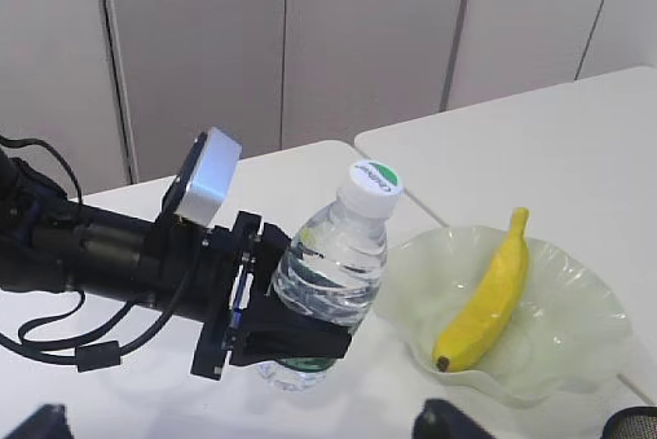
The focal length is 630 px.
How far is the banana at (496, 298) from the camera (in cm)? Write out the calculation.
True size ≈ 3.6 cm
Endpoints: (478, 287), (513, 308)
Apparent size = √((513 − 478)² + (308 − 287)²) = 41 px
Distance from the camera = focal length × true size ÷ apparent size = 630 × 3.6 ÷ 41 = 55.3 cm
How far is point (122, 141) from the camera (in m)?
1.430
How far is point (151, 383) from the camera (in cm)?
57.6
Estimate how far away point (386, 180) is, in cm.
35.2
